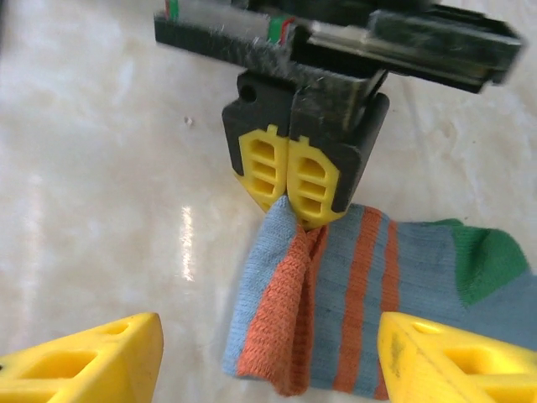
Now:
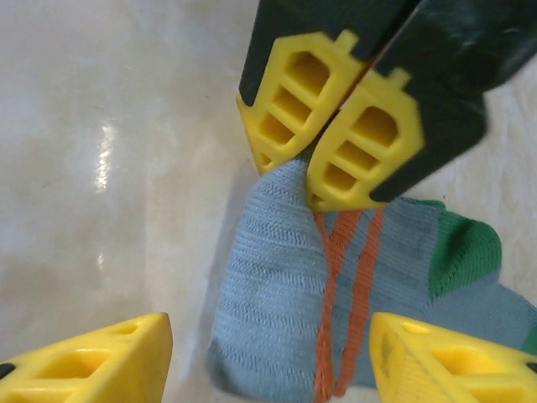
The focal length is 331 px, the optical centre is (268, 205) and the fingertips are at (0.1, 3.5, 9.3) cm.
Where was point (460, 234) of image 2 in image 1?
[478, 244]
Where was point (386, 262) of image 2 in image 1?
[409, 280]
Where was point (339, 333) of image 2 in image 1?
[367, 347]
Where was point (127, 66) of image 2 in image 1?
[182, 175]
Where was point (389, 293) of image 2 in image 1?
[419, 307]
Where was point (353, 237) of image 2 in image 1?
[372, 263]
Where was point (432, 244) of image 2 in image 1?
[452, 258]
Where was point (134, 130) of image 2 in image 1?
[191, 213]
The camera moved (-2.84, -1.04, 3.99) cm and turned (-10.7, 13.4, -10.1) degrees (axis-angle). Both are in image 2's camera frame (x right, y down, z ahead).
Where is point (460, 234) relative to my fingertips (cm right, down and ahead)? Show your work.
Same point in image 1: (478, 244)
Lens distortion: small
With the camera's turn undone = (478, 244) rotated by (10.7, -13.4, 10.1) degrees = (377, 207)
Disparity in x = 377 - 460 = -83 px
Pixels from centre = 377 - 268 = 109 px
Depth = (focal length * move right - pixels from centre * move ahead) / disparity = (331 * (-2.84) - 109 * 3.99) / (-83) = (-940.04 - 434.91) / (-83) = -1374.95 / (-83) = 16.6 cm
Right of the camera = (x - centre x) * depth / focal length = (460 - 268) * 16.6 / 331 = 9.6 cm
Down from the camera = (y - centre y) * depth / focal length = (234 - 205) * 16.6 / 331 = 1.5 cm
Offset = (right, down, depth) - fingertips = (9.6, 1.5, 16.6) - (0.1, 3.5, 9.3) = (9.5, -2.0, 7.3) cm
Between the fingers? no
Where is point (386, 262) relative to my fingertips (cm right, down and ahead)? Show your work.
Same point in image 1: (409, 280)
Lens distortion: small
With the camera's turn undone = (409, 280) rotated by (10.7, -13.4, 10.1) degrees = (314, 229)
Disparity in x = 314 - 386 = -72 px
Pixels from centre = 314 - 268 = 46 px
Depth = (focal length * move right - pixels from centre * move ahead) / disparity = (331 * (-2.84) - 46 * 3.99) / (-72) = (-940.04 - 183.54) / (-72) = -1123.58 / (-72) = 15.6 cm
Right of the camera = (x - centre x) * depth / focal length = (386 - 268) * 15.6 / 331 = 5.6 cm
Down from the camera = (y - centre y) * depth / focal length = (262 - 205) * 15.6 / 331 = 2.7 cm
Offset = (right, down, depth) - fingertips = (5.6, 2.7, 15.6) - (0.1, 3.5, 9.3) = (5.5, -0.8, 6.3) cm
Between the fingers? no
